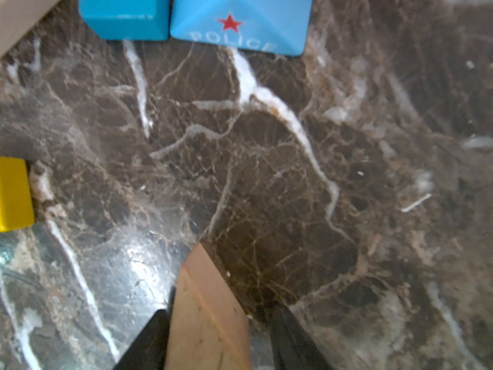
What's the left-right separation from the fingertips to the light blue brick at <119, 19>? 1.5 inches left.
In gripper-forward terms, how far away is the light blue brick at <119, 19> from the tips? Roughly 1.4 inches.
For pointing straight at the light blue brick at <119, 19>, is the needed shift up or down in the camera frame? Up.
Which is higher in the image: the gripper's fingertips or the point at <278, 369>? The gripper's fingertips.
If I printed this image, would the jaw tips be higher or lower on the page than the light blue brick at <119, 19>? Lower.
